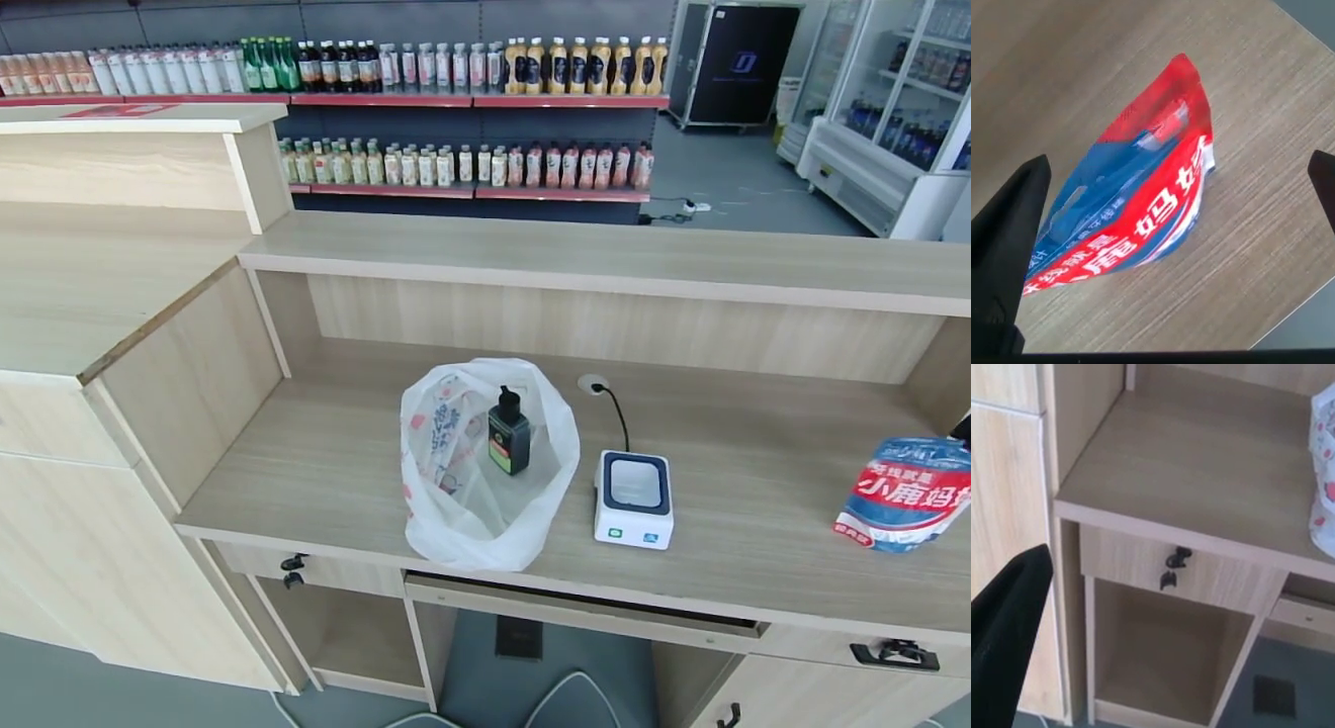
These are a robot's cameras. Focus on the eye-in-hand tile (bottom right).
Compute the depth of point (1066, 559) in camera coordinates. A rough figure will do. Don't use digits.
Six hundred six millimetres.

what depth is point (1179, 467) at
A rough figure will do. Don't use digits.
Five hundred ninety-seven millimetres.

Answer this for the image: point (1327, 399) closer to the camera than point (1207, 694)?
Yes.

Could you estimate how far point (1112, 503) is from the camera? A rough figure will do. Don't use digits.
Five hundred thirty-three millimetres.

